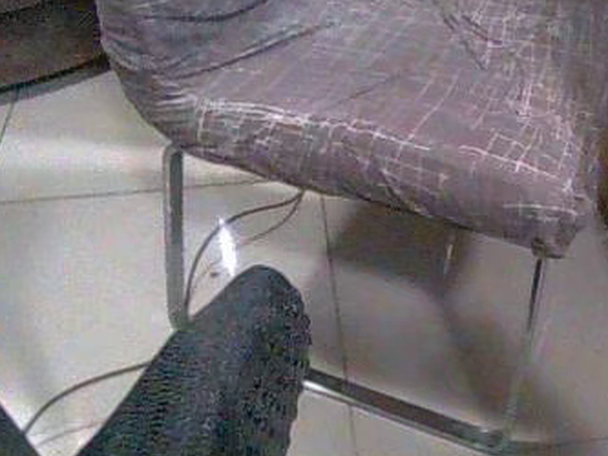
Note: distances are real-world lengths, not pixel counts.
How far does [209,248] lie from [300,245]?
13.4 cm

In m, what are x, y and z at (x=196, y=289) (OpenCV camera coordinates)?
(-0.148, 0.088, 1.077)

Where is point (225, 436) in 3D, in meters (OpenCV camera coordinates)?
(-0.007, 0.019, 0.070)

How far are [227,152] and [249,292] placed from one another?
614 millimetres

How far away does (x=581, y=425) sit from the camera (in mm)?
877

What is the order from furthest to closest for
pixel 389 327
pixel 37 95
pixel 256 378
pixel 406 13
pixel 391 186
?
pixel 37 95
pixel 389 327
pixel 406 13
pixel 391 186
pixel 256 378

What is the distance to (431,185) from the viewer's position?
2.023 feet

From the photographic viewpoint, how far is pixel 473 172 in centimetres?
60.4

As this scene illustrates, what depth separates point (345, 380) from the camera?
3.119 ft

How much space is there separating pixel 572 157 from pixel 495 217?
9.1 centimetres

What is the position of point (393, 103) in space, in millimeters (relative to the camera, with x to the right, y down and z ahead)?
(83, -114, 670)

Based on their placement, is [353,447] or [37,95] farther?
[37,95]

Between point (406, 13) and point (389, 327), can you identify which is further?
point (389, 327)

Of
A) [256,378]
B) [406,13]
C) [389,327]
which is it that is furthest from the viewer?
[389,327]

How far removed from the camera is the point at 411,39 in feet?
2.464

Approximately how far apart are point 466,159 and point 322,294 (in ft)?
1.572

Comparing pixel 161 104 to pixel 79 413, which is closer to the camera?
pixel 161 104

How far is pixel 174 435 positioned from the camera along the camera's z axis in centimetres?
6.7

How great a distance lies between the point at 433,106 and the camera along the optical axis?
66.4 centimetres

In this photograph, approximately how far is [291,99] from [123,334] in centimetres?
48.4

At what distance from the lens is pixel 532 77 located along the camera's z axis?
68.8 centimetres

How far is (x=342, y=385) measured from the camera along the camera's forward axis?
94.1 centimetres

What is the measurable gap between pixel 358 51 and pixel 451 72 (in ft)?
0.320
